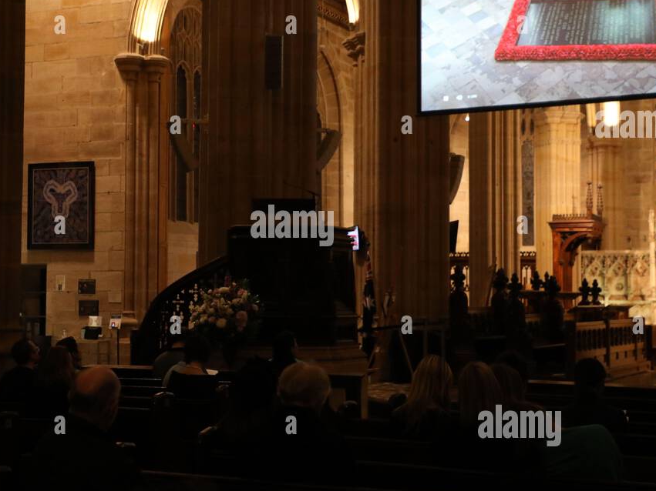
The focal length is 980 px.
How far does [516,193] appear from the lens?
22.3 meters

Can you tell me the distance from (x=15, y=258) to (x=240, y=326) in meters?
2.14

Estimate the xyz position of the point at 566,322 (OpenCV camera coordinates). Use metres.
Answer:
(3.18, 1.03, 13.20)

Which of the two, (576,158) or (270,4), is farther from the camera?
(576,158)

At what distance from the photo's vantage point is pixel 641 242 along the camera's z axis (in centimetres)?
2930

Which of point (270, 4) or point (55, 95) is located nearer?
point (270, 4)

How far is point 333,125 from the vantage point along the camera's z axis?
2862cm

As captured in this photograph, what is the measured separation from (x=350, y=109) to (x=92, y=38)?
1000 cm

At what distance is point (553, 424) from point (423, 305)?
35.7ft

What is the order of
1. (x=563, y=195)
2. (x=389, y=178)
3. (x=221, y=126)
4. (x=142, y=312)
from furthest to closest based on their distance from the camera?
(x=563, y=195)
(x=142, y=312)
(x=389, y=178)
(x=221, y=126)

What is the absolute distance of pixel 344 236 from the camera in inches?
414

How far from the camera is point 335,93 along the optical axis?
92.8 feet

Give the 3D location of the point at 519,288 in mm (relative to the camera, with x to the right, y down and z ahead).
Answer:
(2960, 665, 15344)

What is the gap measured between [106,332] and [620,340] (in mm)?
9801

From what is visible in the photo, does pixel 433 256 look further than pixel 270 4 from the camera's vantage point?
Yes

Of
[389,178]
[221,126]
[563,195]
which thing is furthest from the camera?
[563,195]

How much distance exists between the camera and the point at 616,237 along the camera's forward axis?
29433mm

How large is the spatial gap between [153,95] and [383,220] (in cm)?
686

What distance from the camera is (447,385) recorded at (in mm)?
4795

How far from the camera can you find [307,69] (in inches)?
494

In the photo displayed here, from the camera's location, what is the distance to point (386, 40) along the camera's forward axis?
610 inches

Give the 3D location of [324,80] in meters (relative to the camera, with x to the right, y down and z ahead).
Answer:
(-0.09, -4.73, 28.22)

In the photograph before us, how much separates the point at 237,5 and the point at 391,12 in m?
4.25
